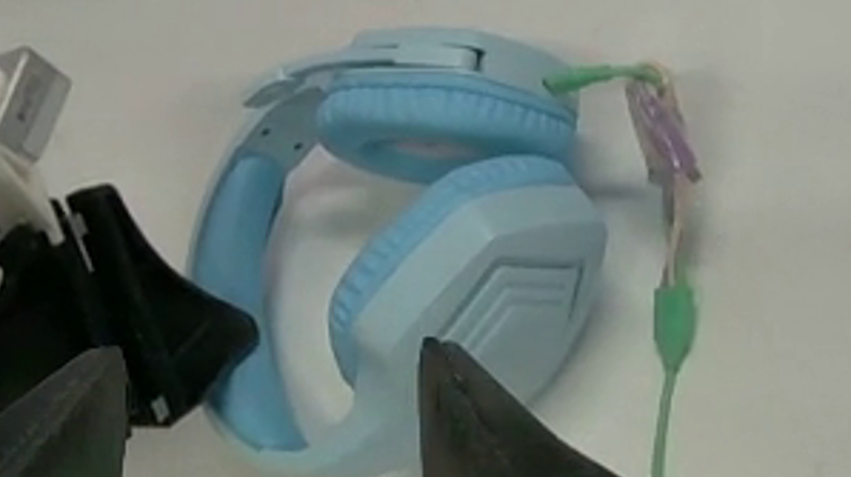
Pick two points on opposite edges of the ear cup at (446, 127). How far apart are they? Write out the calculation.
Real span ~ 10.0 cm
Opposite edges: (321, 127), (575, 127)
Apparent span = 575 - 321 = 254 px
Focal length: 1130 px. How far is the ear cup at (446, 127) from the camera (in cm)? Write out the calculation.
Distance from the camera = focal length * real span / apparent span = 1130 * 10.0 / 254 = 44.5 cm
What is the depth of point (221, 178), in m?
0.532
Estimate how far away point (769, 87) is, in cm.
43.9
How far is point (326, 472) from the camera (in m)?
0.431
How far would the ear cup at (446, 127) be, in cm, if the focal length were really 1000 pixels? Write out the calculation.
Distance from the camera = focal length * real span / apparent span = 1000 * 10.0 / 254 = 39.4 cm
